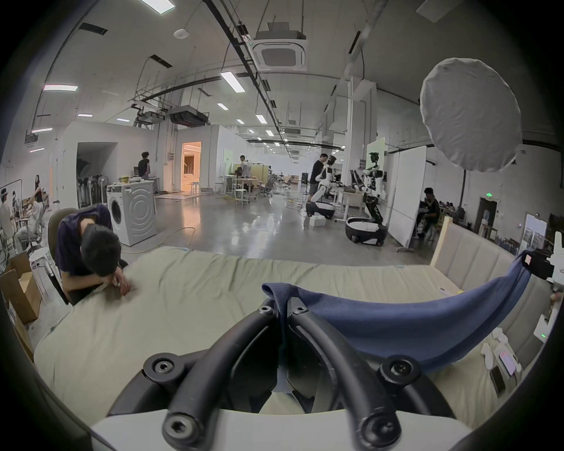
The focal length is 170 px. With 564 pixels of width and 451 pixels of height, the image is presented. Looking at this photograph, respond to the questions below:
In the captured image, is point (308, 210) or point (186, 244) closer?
point (186, 244)

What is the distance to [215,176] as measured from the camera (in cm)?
631.1

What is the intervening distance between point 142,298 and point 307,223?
3.32 meters

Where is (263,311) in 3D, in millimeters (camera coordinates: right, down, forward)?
(-11, 48, 85)

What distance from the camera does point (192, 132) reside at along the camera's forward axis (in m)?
5.81

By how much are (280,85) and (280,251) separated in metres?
6.57

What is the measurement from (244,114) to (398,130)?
22.129 feet

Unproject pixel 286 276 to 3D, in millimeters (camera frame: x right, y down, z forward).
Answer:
(21, 247, 798)

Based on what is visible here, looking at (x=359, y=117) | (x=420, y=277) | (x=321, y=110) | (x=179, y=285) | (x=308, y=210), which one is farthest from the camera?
(x=321, y=110)

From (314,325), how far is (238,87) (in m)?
5.21

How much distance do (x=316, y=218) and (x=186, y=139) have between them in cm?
654.4

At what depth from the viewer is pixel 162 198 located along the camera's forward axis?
5.04 metres

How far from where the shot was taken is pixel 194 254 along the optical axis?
897mm

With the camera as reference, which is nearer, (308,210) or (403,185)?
(403,185)

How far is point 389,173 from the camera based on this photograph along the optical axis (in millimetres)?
3163

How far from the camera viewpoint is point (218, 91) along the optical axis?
496.5 centimetres

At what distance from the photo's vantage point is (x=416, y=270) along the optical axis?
2.793ft

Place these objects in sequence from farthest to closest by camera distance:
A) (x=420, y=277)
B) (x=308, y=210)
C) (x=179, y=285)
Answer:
1. (x=308, y=210)
2. (x=420, y=277)
3. (x=179, y=285)

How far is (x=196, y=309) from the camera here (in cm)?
51.4

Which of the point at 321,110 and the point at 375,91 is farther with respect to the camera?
the point at 321,110

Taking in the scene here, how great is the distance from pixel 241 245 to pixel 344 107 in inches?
262.26

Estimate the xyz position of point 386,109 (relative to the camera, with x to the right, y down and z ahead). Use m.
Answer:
(4.279, -4.822, 4.906)

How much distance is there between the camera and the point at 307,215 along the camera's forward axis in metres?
4.13
